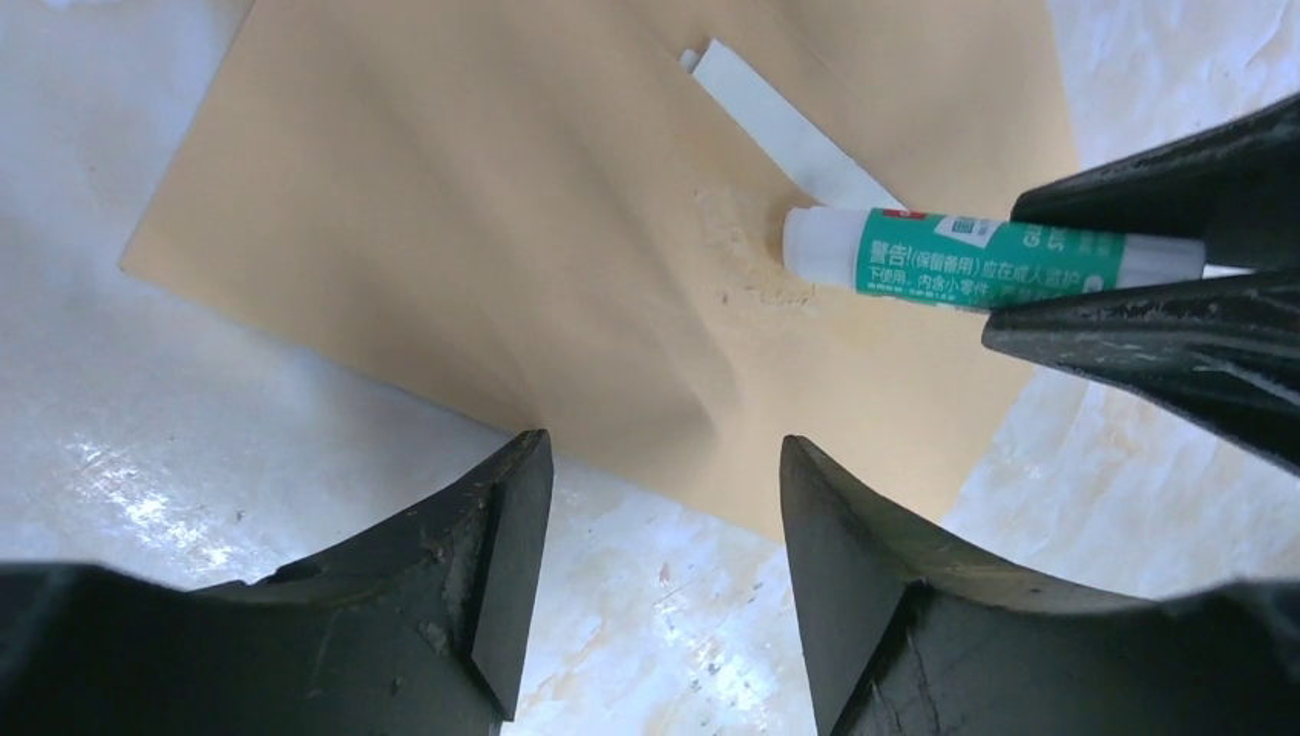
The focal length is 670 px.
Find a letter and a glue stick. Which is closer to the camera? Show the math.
Letter: at (785, 135), depth ≈ 15.6 cm
Glue stick: at (951, 256), depth ≈ 13.1 cm
Compare the depths: 13.1 < 15.6
Closer: glue stick
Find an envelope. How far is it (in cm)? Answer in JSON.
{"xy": [491, 230], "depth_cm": 13.5}
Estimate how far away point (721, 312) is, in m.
0.16
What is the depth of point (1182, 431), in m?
0.27
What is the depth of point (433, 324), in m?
0.14
